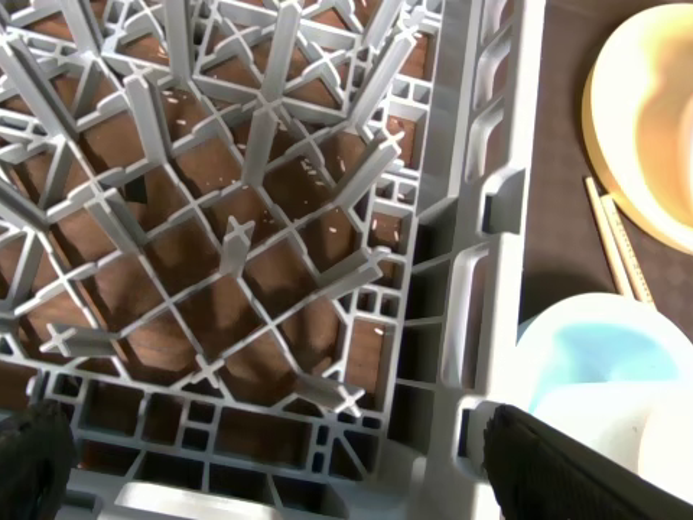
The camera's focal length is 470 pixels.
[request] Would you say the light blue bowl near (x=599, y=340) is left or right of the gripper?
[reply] right
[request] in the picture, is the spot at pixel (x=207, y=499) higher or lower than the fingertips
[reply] lower
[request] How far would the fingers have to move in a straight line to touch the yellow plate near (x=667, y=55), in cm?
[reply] 39.1
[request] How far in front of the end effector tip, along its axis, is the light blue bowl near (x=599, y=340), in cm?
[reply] 13.1
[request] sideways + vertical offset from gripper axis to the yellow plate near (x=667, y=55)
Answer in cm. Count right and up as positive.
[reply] 26.8, 5.8
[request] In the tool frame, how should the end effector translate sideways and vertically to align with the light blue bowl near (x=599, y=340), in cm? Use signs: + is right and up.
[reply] 17.0, -7.3
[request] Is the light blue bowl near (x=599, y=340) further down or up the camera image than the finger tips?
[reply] up
